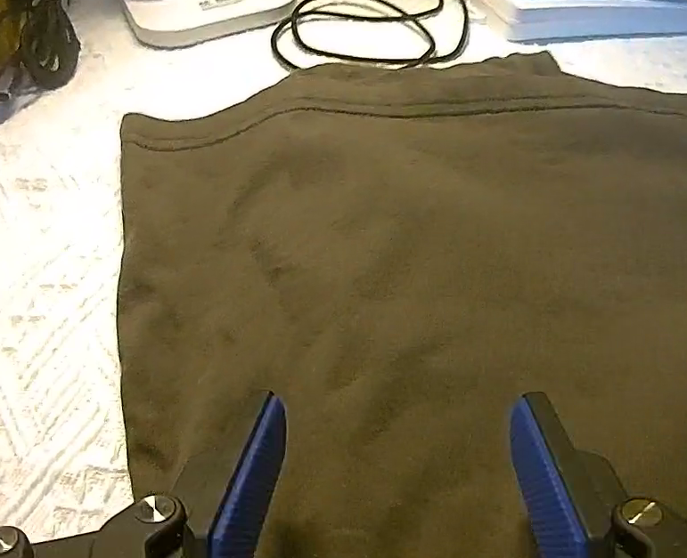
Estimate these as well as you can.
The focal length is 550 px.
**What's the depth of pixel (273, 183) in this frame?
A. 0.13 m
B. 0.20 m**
B

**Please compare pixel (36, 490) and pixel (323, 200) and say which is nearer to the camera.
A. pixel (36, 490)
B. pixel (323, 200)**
A

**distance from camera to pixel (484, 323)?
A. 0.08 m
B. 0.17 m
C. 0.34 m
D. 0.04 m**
B

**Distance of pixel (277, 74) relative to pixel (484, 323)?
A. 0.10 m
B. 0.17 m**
B

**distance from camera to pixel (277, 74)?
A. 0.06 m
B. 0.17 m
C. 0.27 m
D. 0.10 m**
C

